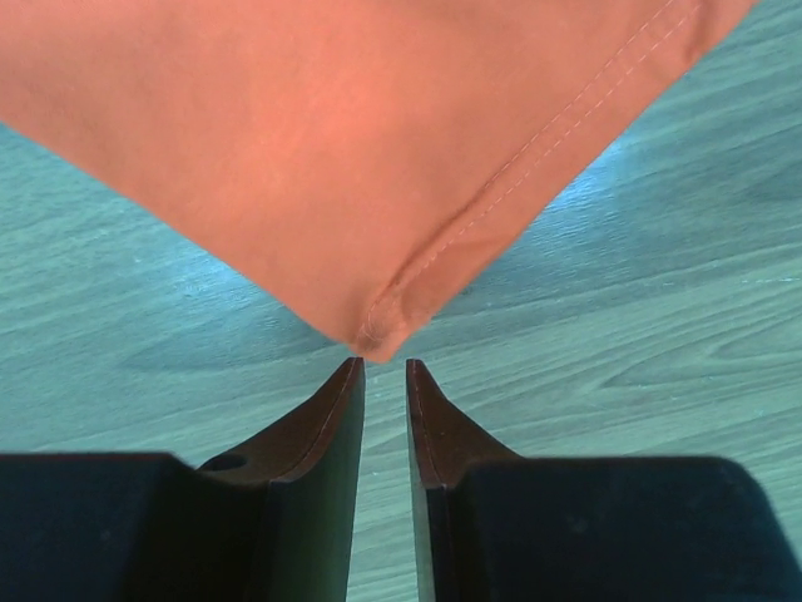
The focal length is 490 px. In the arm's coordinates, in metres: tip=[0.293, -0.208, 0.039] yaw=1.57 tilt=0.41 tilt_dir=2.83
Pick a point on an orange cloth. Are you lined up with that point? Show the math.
Orange cloth: pixel (357, 151)
Going straight down, the gripper lands at: (377, 330)
Gap right in the picture ~ -0.004 m
Gap up in the picture ~ 0.060 m
Picture right, in the arm's axes = (cos(yaw), sin(yaw)) = (cos(1.57), sin(1.57)) = (0.001, 1.000)
Picture up, in the arm's axes = (-sin(yaw), cos(yaw)) = (-1.000, 0.001)
Move = gap right * picture right + gap up * picture up = -0.004 * (0.001, 1.000) + 0.060 * (-1.000, 0.001) = (-0.060, -0.004) m
Goal = tip + move = (0.293, -0.208) + (-0.060, -0.004) = (0.233, -0.212) m
Distance to move = sqrt((-0.060)**2 + (-0.004)**2) = 0.060 m
Lined up (within 0.02 m)? 0.060 >= 0.02, so no
